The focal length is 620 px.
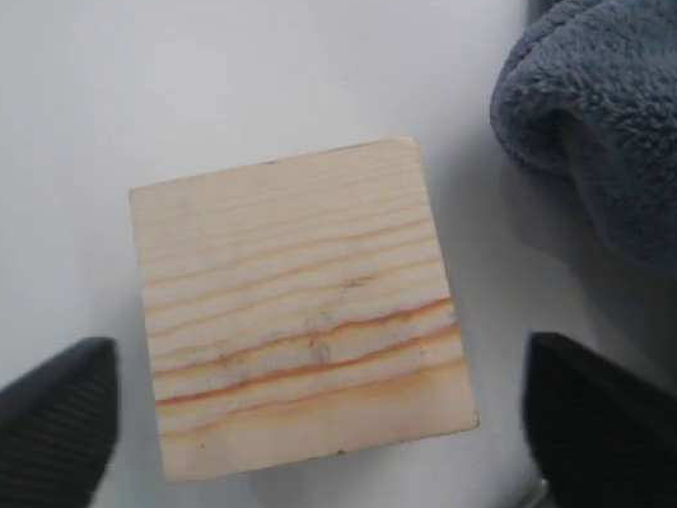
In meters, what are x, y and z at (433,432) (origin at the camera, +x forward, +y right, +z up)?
(0.156, 0.023, -0.044)

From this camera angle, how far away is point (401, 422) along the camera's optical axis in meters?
0.16

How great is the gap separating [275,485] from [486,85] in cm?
17.5

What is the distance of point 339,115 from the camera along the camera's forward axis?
0.25 m

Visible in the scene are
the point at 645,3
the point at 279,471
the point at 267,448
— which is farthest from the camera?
the point at 279,471

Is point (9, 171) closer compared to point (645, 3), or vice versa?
point (645, 3)

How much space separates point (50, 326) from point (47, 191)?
0.178 ft

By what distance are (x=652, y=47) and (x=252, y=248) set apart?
4.60 inches

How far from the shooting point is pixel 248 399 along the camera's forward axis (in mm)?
158

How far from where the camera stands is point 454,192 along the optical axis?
247 mm

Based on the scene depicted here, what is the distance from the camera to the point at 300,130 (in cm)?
25.2

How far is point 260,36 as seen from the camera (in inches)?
10.13

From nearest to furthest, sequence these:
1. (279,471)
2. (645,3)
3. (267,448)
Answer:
(267,448)
(645,3)
(279,471)

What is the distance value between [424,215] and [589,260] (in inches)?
4.23

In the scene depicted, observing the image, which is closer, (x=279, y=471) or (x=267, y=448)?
(x=267, y=448)

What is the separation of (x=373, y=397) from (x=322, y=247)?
40mm

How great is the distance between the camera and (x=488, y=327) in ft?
0.79

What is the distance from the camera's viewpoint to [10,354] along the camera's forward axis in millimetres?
242

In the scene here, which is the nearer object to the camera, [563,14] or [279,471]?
[563,14]

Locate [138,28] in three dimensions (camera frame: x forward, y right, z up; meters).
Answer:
(0.259, -0.084, 0.094)

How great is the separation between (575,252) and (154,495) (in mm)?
182

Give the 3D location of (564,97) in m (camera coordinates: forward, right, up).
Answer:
(0.172, 0.061, 0.042)

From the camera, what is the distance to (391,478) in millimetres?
233
